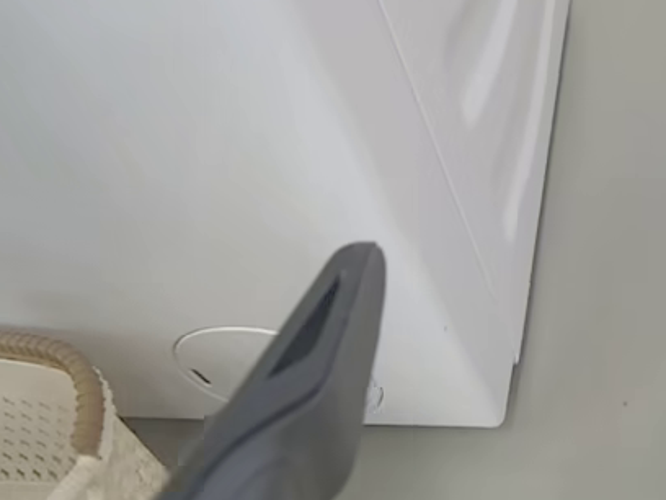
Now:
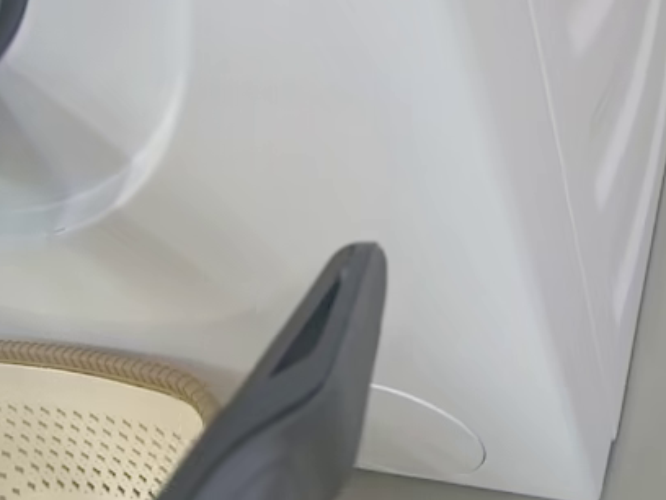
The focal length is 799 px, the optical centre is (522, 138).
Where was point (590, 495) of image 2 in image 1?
[494, 419]
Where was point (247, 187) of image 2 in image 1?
[72, 129]
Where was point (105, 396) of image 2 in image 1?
out of view
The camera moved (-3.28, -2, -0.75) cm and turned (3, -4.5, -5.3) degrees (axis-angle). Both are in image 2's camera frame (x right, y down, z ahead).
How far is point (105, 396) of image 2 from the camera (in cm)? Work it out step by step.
In image 1: out of view, so can't triangulate
Depth by eye ≈ 41.9 cm
